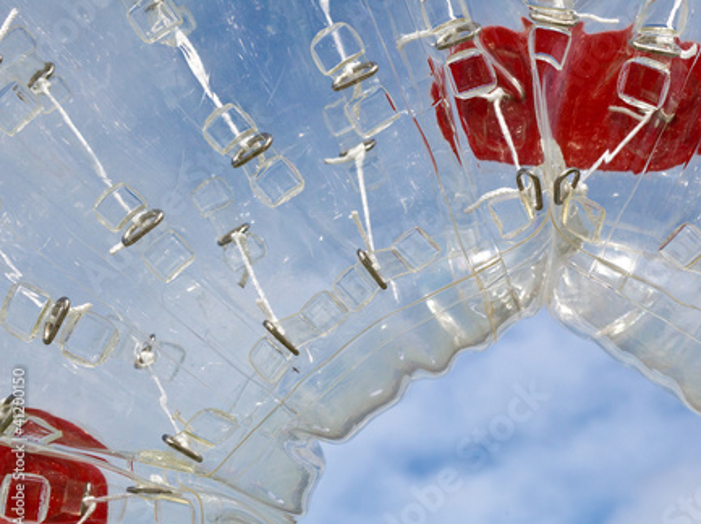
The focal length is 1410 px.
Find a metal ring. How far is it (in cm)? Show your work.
Position in the image: (658, 46)
Opposite edges: (630, 39), (682, 50)
Apparent size = sqrt((682 - 630)^2 + (50 - 39)^2) = 53 px
True size: about 5.5 cm
Depth = focal length * true size / apparent size = 1410 * 5.5 / 53 = 146.3 cm
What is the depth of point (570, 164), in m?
1.54
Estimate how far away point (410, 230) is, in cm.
149.2
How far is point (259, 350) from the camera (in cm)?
146.2
